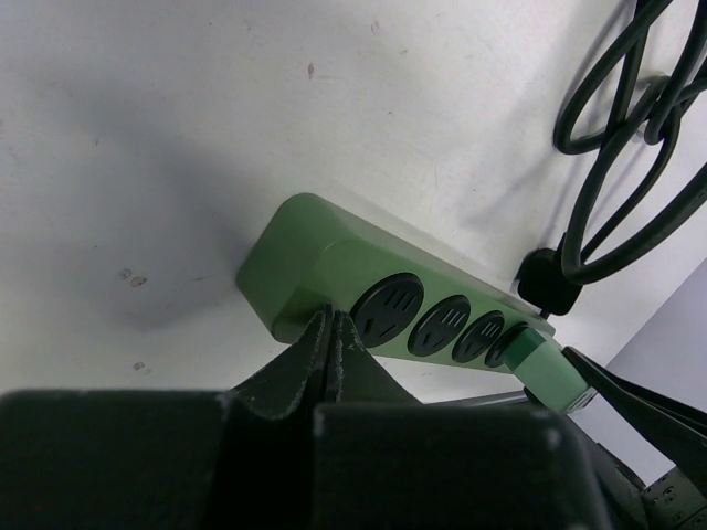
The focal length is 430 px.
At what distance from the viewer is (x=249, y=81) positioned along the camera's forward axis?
119 millimetres

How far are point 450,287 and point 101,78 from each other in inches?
5.71

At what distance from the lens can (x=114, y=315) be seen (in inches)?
5.50

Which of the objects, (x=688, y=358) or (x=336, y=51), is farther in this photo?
(x=688, y=358)

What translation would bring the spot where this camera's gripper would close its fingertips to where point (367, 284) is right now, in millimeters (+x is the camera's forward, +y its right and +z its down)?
(4, 11, -12)

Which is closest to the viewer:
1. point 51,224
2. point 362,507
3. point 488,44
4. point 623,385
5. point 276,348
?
point 362,507

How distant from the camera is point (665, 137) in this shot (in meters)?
0.26

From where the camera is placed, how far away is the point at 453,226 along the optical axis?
21.5 cm

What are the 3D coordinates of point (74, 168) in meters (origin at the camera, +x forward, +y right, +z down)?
(0.108, -0.070, -0.025)

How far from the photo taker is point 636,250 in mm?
142

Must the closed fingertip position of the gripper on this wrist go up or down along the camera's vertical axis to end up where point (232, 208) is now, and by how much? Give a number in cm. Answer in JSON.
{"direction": "up", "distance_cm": 3.7}

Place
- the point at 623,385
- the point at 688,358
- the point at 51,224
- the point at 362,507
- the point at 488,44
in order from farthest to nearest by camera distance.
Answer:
the point at 688,358, the point at 623,385, the point at 488,44, the point at 51,224, the point at 362,507

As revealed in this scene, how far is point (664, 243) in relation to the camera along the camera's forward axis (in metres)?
0.44

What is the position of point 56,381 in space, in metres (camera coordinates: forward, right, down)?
(0.143, -0.098, 0.038)

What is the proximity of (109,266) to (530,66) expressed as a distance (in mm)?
174

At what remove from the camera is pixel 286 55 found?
12.0 centimetres

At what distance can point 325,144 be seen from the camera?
0.14 meters

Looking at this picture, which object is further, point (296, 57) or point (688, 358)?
point (688, 358)

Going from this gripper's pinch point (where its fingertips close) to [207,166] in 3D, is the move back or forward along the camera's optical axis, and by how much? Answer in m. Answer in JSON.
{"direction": "back", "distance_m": 0.022}

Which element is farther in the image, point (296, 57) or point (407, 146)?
point (407, 146)

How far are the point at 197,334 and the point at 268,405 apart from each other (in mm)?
104

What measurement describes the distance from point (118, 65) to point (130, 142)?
1.9cm

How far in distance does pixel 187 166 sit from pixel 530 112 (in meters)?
0.15

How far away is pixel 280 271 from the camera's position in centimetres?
14.1

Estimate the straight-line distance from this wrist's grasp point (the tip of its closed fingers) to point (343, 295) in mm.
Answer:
9

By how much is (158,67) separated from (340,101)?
0.06 metres

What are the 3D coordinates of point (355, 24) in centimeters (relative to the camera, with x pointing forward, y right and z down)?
(12.6, 0.1, -7.1)
